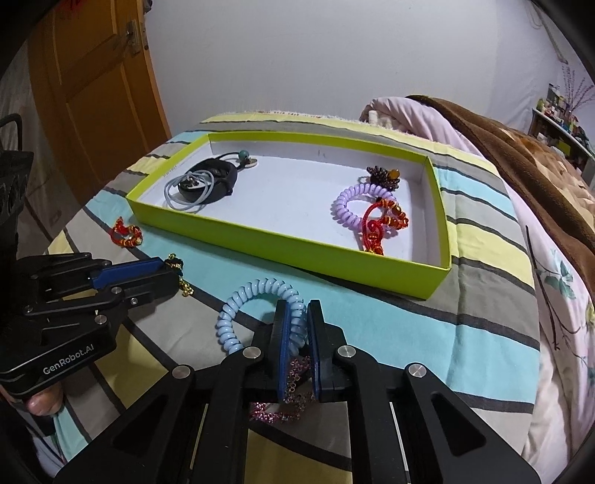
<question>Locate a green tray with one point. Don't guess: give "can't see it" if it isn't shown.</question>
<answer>(298, 247)</answer>
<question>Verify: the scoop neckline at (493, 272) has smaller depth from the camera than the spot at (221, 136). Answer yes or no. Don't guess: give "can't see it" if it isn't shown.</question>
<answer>can't see it</answer>
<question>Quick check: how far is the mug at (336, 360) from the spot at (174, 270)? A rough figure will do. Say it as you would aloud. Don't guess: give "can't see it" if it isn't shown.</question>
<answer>can't see it</answer>
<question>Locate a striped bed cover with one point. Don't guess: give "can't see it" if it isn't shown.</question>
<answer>(465, 335)</answer>
